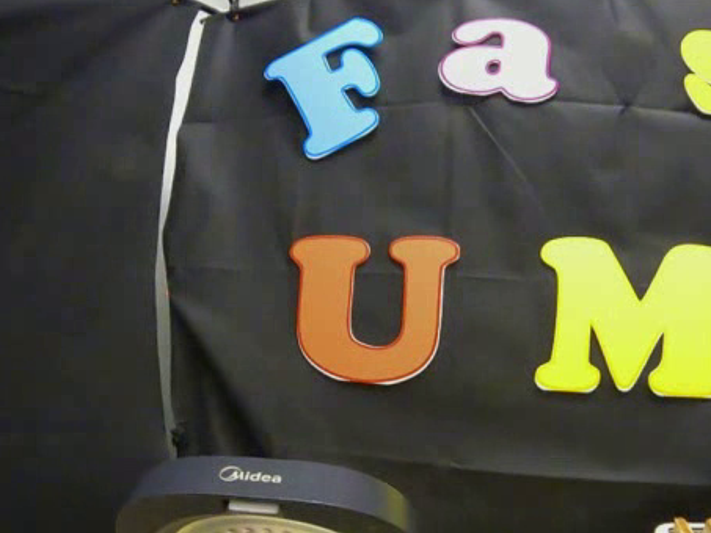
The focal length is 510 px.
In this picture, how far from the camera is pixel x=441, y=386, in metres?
0.817 metres

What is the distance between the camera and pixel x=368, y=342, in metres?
0.886 metres

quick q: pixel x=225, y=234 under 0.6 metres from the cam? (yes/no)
No

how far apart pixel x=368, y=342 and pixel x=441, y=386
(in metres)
0.161 metres

